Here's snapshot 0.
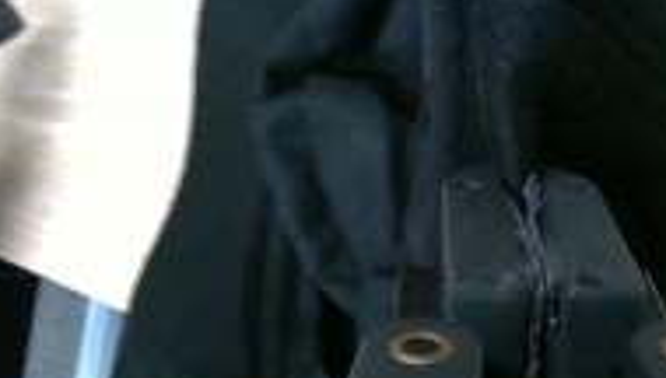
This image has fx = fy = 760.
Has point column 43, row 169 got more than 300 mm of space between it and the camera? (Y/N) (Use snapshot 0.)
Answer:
Y
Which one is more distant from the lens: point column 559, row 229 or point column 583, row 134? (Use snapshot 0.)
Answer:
point column 583, row 134
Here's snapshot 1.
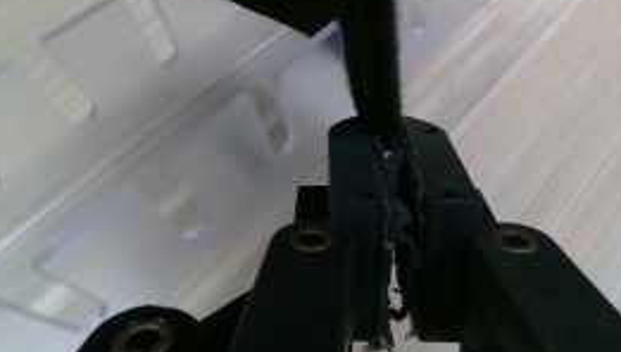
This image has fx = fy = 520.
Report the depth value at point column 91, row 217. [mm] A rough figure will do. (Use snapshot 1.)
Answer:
127 mm
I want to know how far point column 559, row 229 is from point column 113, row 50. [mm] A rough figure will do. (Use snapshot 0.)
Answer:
399 mm
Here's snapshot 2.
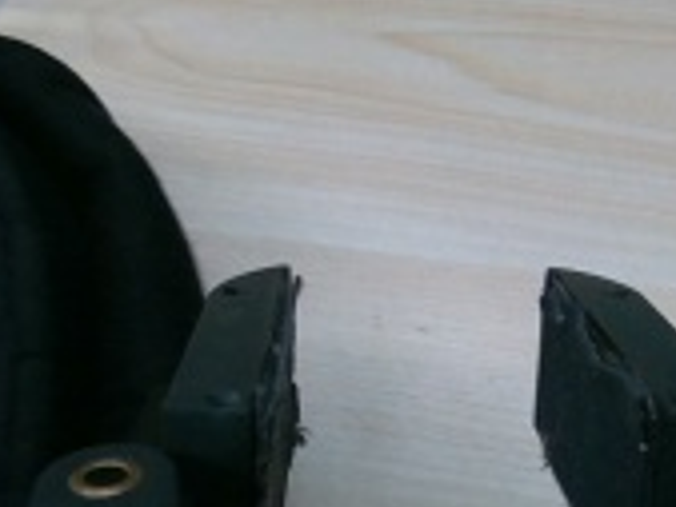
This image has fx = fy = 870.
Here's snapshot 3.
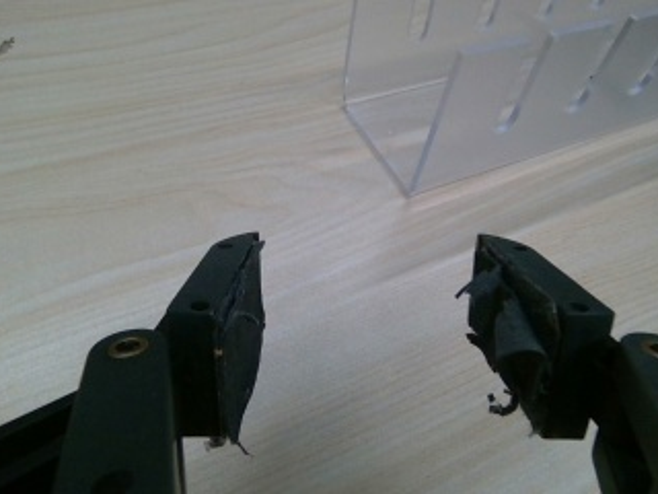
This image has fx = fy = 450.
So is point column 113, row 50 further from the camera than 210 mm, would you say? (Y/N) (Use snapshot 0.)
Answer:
Y
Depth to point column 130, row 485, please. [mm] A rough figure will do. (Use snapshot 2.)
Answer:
69 mm
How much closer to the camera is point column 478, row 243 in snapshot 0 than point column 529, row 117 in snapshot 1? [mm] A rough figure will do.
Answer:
127 mm
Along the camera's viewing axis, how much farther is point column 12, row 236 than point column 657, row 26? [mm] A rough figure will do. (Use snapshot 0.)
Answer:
378 mm
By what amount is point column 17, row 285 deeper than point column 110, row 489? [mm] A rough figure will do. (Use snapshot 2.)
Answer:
54 mm
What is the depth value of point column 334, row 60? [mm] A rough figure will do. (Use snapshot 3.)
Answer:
245 mm
